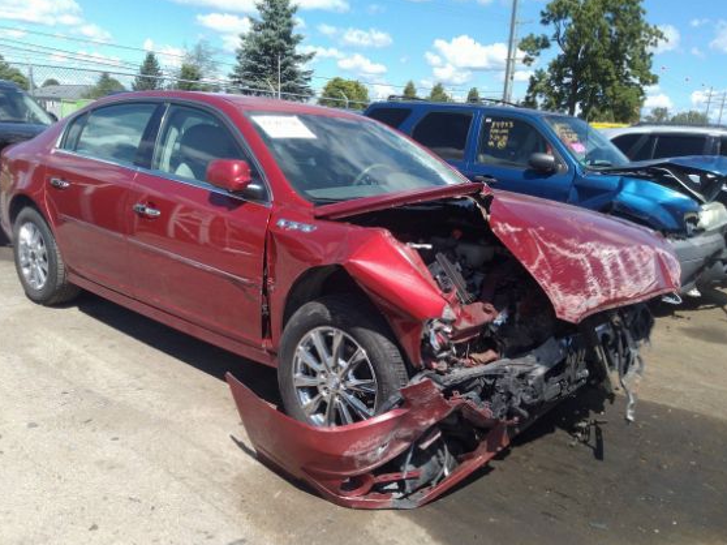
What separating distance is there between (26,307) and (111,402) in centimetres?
222

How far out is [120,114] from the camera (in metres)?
4.93

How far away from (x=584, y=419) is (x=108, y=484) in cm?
277

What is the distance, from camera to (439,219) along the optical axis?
4018mm

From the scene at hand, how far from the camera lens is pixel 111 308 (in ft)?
18.9

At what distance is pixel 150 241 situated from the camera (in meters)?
4.28

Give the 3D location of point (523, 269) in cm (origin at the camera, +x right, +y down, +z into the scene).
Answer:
(87, -2, 361)

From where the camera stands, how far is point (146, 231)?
4.29 m

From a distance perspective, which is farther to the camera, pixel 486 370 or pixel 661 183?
pixel 661 183

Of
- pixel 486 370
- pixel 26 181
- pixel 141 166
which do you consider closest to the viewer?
pixel 486 370

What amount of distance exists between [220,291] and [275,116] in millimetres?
1156

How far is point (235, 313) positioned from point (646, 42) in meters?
32.8

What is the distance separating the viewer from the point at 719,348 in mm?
5870

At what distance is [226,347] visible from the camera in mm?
3986

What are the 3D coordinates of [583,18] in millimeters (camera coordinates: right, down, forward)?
(9790, -11293, 29800)

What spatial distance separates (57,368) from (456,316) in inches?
113

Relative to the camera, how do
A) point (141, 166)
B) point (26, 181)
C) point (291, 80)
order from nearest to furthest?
point (141, 166) < point (26, 181) < point (291, 80)

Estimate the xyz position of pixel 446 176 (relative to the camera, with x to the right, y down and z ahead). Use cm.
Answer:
(57, -66, 461)

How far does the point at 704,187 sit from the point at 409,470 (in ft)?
16.6

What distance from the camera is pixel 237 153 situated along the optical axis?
3.95 metres

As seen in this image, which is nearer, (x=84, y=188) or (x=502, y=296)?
(x=502, y=296)

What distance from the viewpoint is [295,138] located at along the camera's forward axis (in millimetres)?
4046

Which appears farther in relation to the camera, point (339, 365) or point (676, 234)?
point (676, 234)
